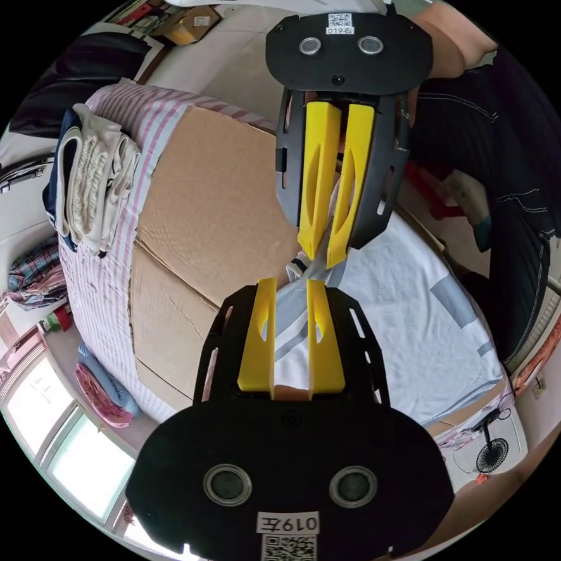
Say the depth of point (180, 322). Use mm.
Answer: 379 millimeters
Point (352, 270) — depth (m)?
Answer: 0.235 meters
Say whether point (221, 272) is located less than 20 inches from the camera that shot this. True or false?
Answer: true
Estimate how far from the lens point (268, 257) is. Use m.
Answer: 0.271 meters
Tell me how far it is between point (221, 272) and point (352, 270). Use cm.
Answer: 21.3 centimeters
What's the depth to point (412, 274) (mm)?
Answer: 219 millimeters
